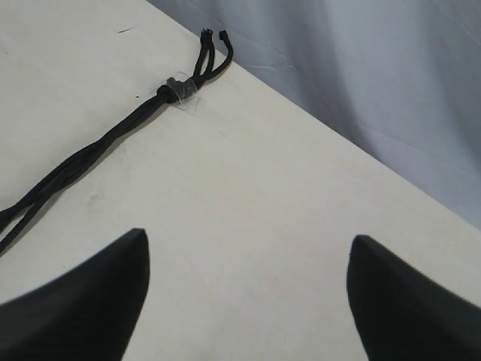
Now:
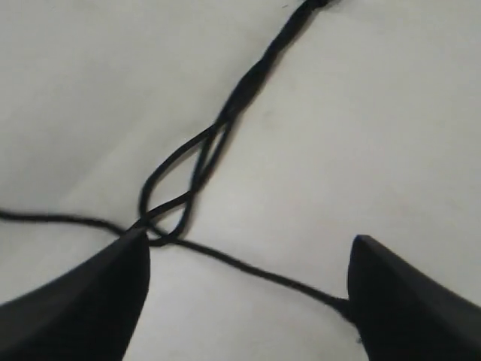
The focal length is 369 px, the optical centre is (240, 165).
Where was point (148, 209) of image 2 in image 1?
out of view
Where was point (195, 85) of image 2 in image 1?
[17, 162]
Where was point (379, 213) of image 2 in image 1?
[190, 303]
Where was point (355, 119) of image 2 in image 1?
[179, 209]
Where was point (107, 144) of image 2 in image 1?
out of view
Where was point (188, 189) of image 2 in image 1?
out of view
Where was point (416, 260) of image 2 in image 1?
[219, 351]
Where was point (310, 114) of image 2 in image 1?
[137, 201]
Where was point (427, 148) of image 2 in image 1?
[240, 239]
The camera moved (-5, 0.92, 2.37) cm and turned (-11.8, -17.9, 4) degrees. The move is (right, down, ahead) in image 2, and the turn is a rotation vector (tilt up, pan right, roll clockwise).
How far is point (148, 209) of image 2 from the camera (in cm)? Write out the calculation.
In image 1: out of view, so can't triangulate
Depth ≈ 31.2 cm
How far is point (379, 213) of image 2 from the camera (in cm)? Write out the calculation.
In image 1: (190, 303)
Lens distortion: small
With the camera's turn undone = (190, 303) rotated by (11.8, 17.9, -4) degrees = (313, 221)
Disparity in x = 313 − 379 = -66 px
Pixels from centre = 313 − 240 = 73 px
Depth = (focal length × move right − pixels from centre × move ahead) ÷ disparity = (369 × (-5) − 73 × 2.37) ÷ (-66) = (-1845 − 173.01) ÷ (-66) = -2018.01 ÷ (-66) = 30.6 cm
